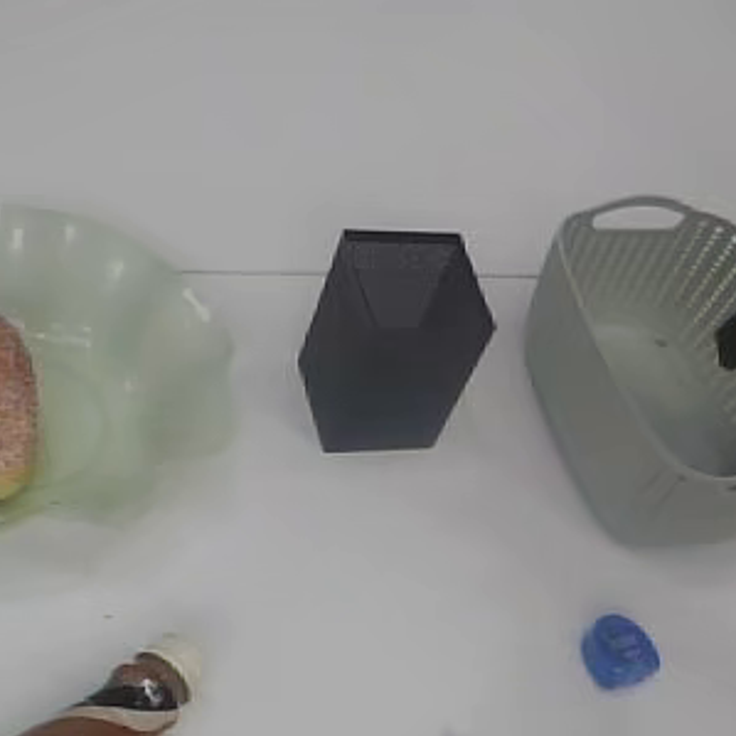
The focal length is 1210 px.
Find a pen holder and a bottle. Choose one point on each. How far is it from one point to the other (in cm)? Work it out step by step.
Pen holder: pixel (400, 331), depth ≈ 62.7 cm
Bottle: pixel (109, 729), depth ≈ 53.1 cm
Offset across the image ≈ 23.2 cm
Depth offset = 62.7 − 53.1 = 9.6 cm
Total distance = √(offset across the image² + depth offset²) = √(23.2² + 9.6²) = 25.1 cm
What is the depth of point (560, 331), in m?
0.74
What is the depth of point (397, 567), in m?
0.68
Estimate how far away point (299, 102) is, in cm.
86.9
